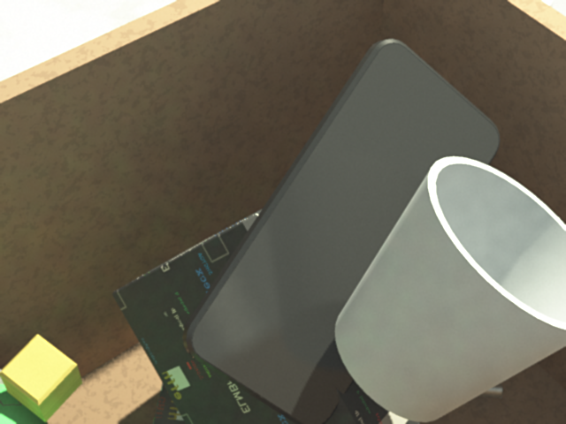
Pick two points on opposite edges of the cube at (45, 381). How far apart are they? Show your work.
Physical size ≈ 3.2 cm
Opposite edges: (17, 355), (65, 400)
Apparent size = √((65 − 17)² + (400 − 355)²) = 66 px
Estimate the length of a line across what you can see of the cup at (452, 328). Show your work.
Physical size ≈ 10.0 cm
Opposite edges: (399, 415), (535, 197)
Apparent size = √((535 − 399)² + (415 − 197)²) = 257 px
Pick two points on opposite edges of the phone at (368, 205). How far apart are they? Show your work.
Physical size ≈ 15.4 cm
Opposite edges: (245, 390), (449, 84)
Apparent size = √((449 − 245)² + (390 − 84)²) = 368 px
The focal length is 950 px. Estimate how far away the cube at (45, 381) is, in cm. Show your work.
Distance = focal length × physical size / apparent size = 950 × 3.2 / 66 = 46.1 cm
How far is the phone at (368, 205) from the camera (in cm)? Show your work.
Distance = focal length × physical size / apparent size = 950 × 15.4 / 368 = 39.8 cm
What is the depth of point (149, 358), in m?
0.450
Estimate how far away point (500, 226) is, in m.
0.377
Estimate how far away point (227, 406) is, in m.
0.433
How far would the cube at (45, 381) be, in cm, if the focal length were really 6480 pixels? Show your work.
Distance = focal length × physical size / apparent size = 6480 × 3.2 / 66 = 314.2 cm
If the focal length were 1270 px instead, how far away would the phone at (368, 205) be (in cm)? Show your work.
Distance = focal length × physical size / apparent size = 1270 × 15.4 / 368 = 53.1 cm
